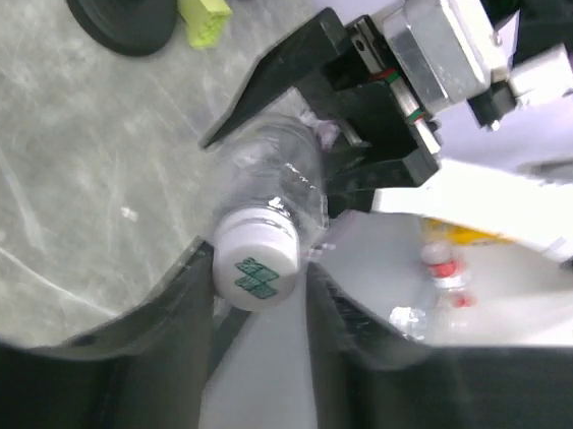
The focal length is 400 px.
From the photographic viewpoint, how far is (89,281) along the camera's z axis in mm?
334

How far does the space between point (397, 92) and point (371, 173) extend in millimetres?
48

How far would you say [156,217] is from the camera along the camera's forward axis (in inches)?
15.18

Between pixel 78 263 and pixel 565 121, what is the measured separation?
26.28 inches

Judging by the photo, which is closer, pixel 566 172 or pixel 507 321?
pixel 566 172

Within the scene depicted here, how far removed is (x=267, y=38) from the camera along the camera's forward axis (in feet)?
1.692

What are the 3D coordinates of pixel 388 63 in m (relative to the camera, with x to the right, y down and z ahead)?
(0.050, -0.075, 0.199)

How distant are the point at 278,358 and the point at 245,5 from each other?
441 mm

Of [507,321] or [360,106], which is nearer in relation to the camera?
[360,106]

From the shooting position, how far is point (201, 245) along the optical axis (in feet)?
1.388

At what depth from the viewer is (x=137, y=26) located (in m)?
0.362

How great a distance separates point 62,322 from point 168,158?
17.8 cm

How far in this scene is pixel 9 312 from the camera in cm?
28.9

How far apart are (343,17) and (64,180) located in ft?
1.613

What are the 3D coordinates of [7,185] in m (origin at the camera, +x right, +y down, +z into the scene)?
(-0.210, -0.022, 0.292)

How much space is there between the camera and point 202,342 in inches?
4.47

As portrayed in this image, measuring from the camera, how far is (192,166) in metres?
0.420

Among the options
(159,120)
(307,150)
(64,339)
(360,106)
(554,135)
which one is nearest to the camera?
(307,150)

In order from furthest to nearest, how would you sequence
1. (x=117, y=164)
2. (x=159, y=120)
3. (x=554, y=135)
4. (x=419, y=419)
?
(x=554, y=135)
(x=159, y=120)
(x=117, y=164)
(x=419, y=419)

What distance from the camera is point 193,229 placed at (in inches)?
16.46

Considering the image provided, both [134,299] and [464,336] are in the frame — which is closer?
[134,299]

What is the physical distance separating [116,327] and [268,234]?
0.060 meters

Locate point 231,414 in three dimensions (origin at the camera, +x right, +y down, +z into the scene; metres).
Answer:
(-0.062, 0.225, 0.441)
